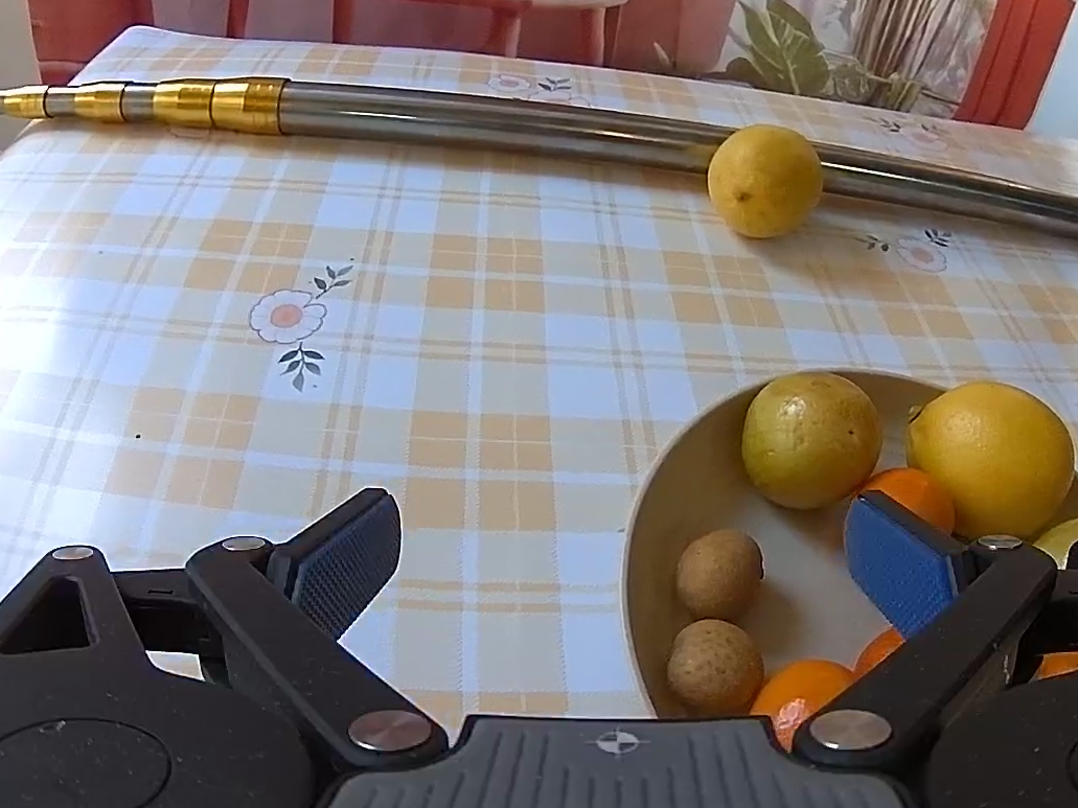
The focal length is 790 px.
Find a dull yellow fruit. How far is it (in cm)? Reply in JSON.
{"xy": [764, 171], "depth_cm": 35.5}
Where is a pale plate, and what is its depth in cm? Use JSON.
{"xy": [810, 610], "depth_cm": 23.2}
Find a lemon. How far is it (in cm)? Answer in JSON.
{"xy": [990, 440], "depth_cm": 23.9}
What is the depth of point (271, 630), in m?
0.07
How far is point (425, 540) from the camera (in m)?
0.23
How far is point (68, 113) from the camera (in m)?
0.36
